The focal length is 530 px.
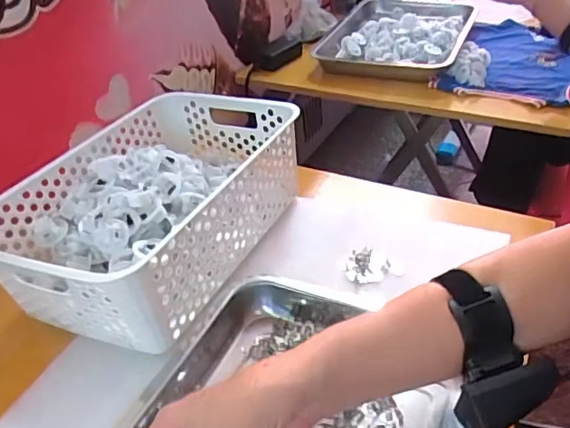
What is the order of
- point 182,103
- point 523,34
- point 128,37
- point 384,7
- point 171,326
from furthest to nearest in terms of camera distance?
point 384,7 > point 523,34 > point 128,37 > point 182,103 > point 171,326

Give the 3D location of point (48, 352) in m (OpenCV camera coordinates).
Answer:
(-0.243, 0.145, 0.615)

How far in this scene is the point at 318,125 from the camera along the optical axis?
1422 mm

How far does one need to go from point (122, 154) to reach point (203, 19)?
328 millimetres

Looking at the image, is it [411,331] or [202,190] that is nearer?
[411,331]

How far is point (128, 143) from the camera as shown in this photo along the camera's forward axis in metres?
0.697

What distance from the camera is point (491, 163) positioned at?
104.9 centimetres

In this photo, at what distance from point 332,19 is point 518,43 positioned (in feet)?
1.213

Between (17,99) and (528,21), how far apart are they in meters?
0.939

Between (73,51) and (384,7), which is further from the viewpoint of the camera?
(384,7)

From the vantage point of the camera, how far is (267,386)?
1.099ft

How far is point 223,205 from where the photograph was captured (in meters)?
0.550

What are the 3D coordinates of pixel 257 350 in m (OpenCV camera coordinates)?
(-0.023, 0.128, 0.513)

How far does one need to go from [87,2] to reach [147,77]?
5.56 inches

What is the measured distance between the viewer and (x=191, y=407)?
1.159ft

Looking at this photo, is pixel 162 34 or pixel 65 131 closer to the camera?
pixel 65 131

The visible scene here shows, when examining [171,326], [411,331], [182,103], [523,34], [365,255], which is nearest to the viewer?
[411,331]

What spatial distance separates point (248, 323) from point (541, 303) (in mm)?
289

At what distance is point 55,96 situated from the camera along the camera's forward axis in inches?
28.63

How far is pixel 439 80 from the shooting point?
0.884 metres

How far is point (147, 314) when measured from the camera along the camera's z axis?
1.607ft

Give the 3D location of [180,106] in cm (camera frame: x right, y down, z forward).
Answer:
(-13.1, -14.0, 72.1)

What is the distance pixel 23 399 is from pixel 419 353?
361mm
